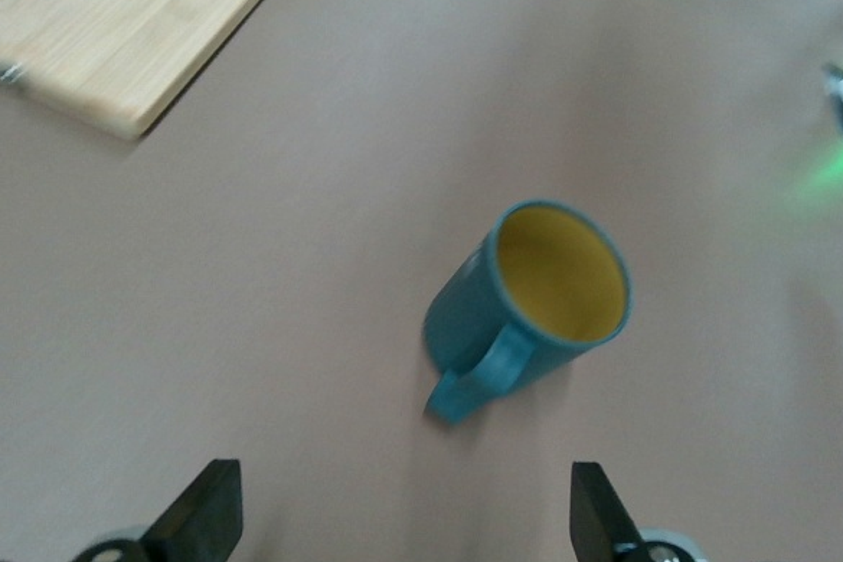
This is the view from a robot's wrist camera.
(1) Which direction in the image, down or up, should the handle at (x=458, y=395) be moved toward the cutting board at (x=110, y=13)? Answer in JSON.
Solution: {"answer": "up"}
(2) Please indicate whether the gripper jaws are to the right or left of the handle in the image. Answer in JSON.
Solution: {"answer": "left"}
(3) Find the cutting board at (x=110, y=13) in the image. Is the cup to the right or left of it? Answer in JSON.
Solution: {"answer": "right"}
